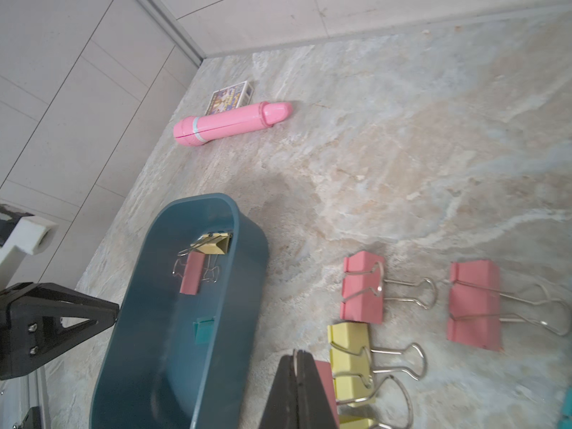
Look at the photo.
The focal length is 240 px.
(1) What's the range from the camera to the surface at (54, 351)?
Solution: about 23.9 cm
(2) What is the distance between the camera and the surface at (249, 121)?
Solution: about 34.4 cm
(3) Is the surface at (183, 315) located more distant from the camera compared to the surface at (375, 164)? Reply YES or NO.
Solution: YES
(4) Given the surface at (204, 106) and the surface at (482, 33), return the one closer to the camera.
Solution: the surface at (482, 33)
